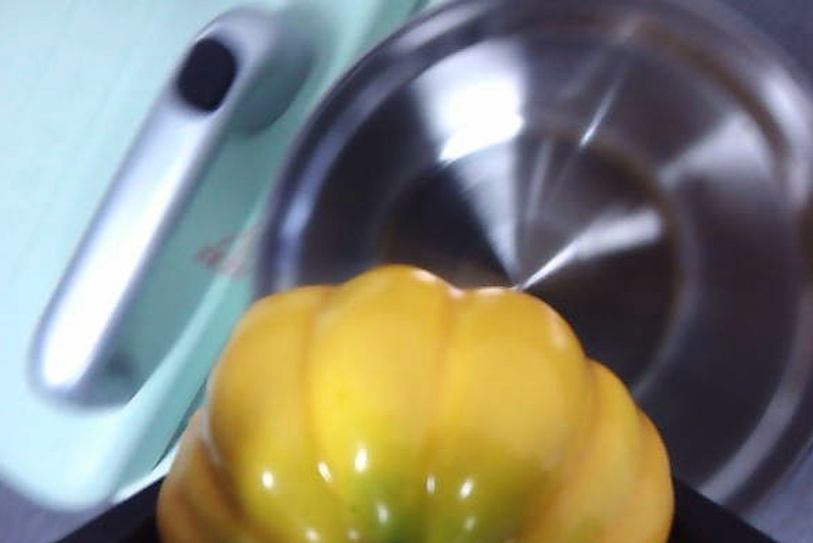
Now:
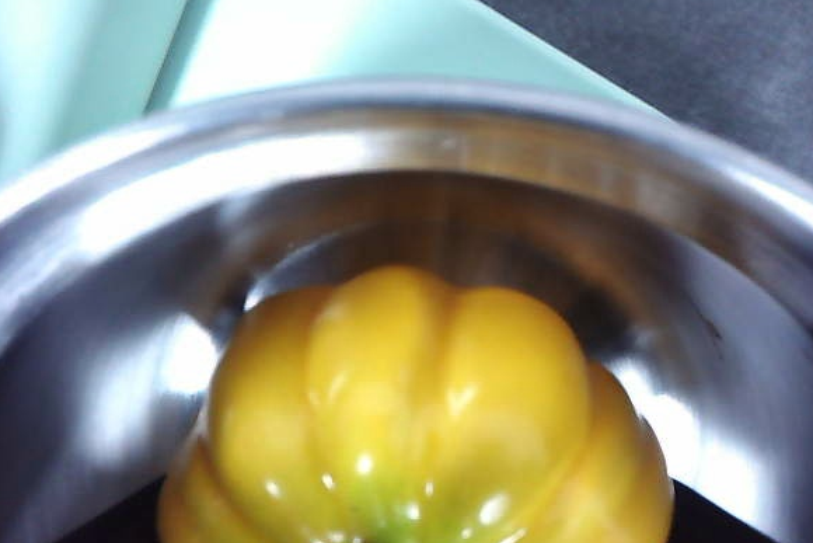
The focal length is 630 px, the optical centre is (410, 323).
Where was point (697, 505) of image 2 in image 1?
on the gripper
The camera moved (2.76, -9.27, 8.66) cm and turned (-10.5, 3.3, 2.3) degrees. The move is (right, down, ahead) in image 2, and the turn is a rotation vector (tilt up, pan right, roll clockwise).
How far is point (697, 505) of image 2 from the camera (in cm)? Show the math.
In image 1: it moves with the camera, so can't triangulate
Depth ≈ 9.7 cm
